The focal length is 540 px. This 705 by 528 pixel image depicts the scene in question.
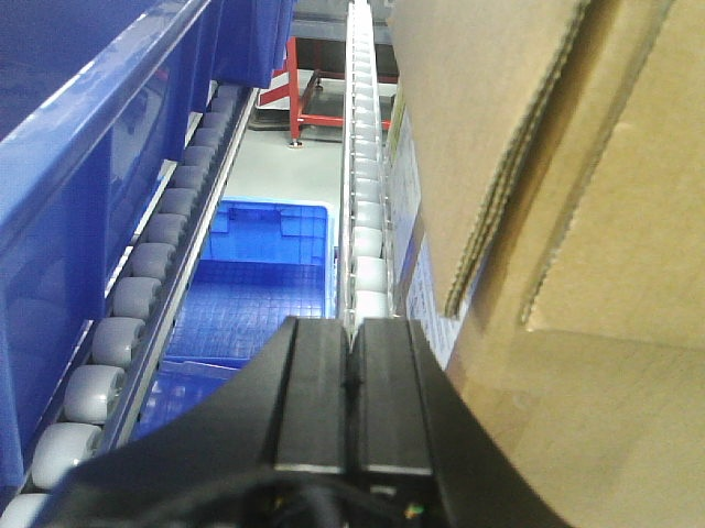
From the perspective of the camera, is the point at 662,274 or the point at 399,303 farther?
the point at 399,303

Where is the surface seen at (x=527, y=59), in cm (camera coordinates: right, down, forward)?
(5.2, -4.9, 15.1)

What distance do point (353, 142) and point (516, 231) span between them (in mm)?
384

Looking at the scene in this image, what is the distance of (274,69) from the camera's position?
68.5 centimetres

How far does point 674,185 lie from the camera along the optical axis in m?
0.134

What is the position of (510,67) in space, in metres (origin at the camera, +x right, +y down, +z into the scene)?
(0.051, -0.051, 0.163)

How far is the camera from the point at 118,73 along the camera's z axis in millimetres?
235

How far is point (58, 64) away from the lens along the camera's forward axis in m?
0.472

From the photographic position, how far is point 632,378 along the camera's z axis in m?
0.177

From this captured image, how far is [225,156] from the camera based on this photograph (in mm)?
537

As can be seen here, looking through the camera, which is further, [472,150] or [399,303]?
[399,303]

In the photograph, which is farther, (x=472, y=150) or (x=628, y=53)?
(x=472, y=150)

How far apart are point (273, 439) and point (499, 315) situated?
0.108 m

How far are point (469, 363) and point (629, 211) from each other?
71mm

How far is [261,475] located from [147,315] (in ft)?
1.002

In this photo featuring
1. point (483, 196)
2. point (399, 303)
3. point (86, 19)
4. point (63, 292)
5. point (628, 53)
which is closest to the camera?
point (628, 53)

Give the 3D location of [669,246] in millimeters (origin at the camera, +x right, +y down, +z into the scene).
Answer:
(86, 2, 143)

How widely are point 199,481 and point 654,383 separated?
168 mm

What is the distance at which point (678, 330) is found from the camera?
0.523ft

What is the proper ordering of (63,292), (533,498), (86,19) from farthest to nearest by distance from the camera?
1. (86,19)
2. (63,292)
3. (533,498)

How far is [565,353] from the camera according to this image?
0.170 meters

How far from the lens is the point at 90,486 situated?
0.056m

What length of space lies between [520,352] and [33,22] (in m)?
0.484
